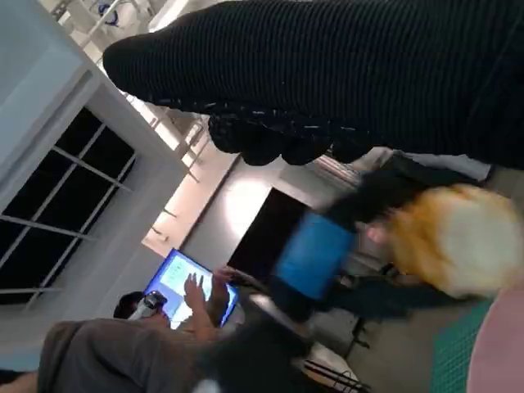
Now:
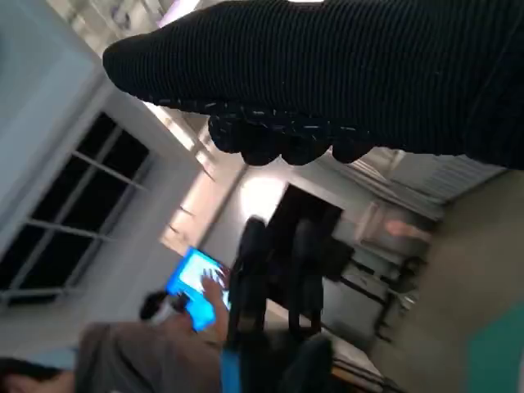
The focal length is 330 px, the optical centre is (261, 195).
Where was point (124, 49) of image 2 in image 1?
on the gripper
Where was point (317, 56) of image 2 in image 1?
on the gripper
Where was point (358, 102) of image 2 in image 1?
on the gripper
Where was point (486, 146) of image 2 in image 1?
on the gripper
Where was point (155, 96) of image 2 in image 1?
on the gripper
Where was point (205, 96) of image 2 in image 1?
on the gripper
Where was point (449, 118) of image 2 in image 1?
on the gripper
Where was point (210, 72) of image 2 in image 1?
on the gripper
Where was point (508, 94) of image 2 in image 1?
on the gripper
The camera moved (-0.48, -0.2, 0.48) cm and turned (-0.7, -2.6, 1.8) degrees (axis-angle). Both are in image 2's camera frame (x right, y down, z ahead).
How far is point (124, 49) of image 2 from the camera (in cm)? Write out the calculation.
Same point in image 1: it moves with the camera, so can't triangulate
Depth by eye ≈ 7.8 cm
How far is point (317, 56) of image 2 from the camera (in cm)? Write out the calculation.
Same point in image 1: it moves with the camera, so can't triangulate
Depth by eye ≈ 6.0 cm
